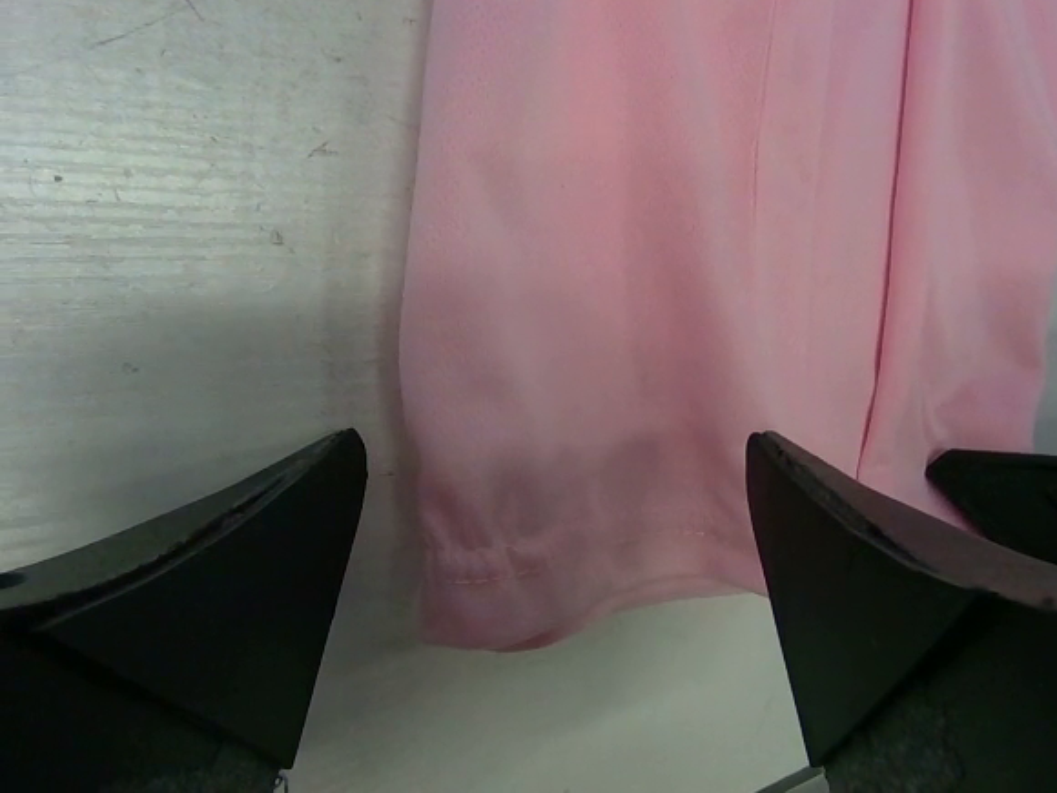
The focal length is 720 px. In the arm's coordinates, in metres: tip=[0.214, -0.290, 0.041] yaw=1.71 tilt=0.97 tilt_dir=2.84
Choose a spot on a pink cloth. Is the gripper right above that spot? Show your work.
Pink cloth: at (742, 168)
Where the gripper would land: (505, 431)
Offset right in the image ≈ 0.070 m
Offset up in the image ≈ 0.070 m
Image right, in the arm's axes = (cos(yaw), sin(yaw)) = (cos(1.71), sin(1.71)) = (-0.139, 0.990)
Image up, in the arm's axes = (-sin(yaw), cos(yaw)) = (-0.990, -0.139)
Move = offset right × image right + offset up × image up = 0.070 × (-0.139, 0.990) + 0.070 × (-0.990, -0.139) = (-0.079, 0.060) m
Goal = tip + move = (0.214, -0.290) + (-0.079, 0.060) = (0.135, -0.230) m
Length of the move = √((-0.079)² + 0.060²) = 0.099 m
Lined up (within 0.02 m)? 0.099 ≥ 0.02, so no
